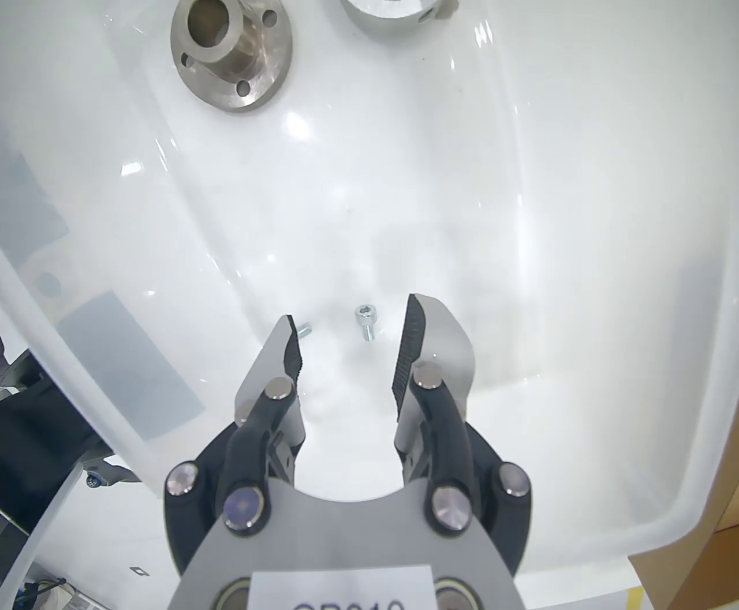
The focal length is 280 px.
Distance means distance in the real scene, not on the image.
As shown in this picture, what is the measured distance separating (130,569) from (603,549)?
226.2 cm

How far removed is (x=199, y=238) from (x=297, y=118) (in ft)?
0.30

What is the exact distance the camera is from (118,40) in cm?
12.5

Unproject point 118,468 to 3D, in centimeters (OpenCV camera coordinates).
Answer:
(-57.8, 38.2, 63.6)

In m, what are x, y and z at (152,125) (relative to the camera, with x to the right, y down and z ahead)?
(-0.113, -0.100, 0.141)

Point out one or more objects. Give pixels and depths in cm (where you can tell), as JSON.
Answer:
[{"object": "clear bin", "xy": [664, 520]}, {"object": "steel flanged hub", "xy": [230, 53], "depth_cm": 10.9}, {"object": "small socket-head screw", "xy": [365, 322], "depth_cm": 17.5}]

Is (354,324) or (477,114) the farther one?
(354,324)

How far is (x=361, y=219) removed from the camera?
153 mm

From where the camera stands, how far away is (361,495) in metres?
0.25

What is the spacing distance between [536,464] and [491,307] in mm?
146

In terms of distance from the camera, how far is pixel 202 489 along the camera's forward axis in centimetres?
6.4

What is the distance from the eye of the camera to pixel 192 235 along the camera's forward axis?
0.17m

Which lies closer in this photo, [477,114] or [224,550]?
[224,550]

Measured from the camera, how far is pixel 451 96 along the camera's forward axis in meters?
0.12

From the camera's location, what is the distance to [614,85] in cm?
11.5

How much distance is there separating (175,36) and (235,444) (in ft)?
0.58

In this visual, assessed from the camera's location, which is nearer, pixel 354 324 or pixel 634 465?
pixel 354 324

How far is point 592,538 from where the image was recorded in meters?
0.25
